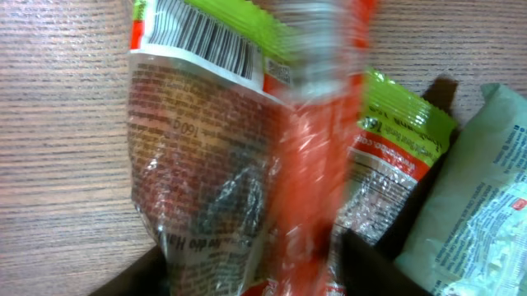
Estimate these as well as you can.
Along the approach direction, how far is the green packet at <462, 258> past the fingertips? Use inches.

0.5 in

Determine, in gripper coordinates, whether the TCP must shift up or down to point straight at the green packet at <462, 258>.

Down

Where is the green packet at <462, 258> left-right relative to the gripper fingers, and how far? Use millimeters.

Right: 88 mm

